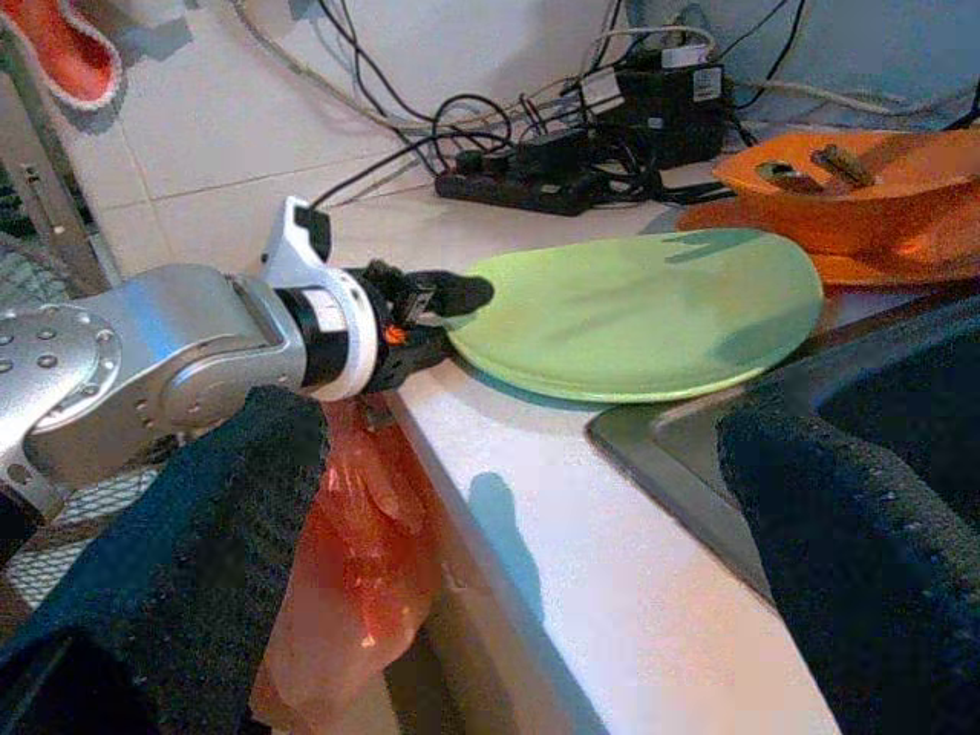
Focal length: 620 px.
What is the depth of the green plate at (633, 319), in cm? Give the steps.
Actual size ~ 21.0 cm
Edge pixels: (450, 336), (821, 302)
Size in pixels = sqrt((821 - 450)**2 + (336 - 302)**2) = 373 px
Depth = focal length * actual size / size in pixels = 620 * 21.0 / 373 = 34.9 cm
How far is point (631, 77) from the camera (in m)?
0.73
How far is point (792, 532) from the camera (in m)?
0.08
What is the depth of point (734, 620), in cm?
18.9
